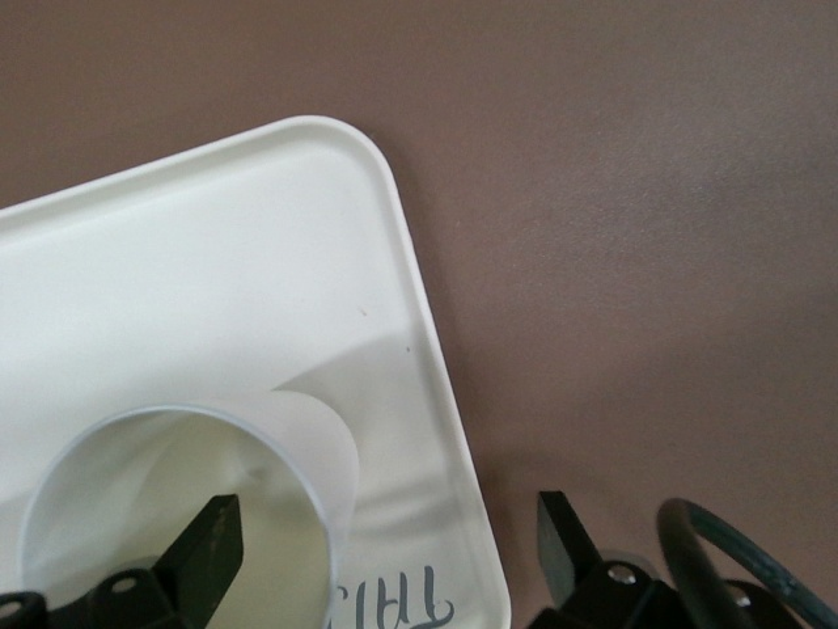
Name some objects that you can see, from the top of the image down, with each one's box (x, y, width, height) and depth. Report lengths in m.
- white tray: [0, 117, 511, 512], 0.198 m
- white plastic cup: [18, 392, 341, 237], 0.150 m

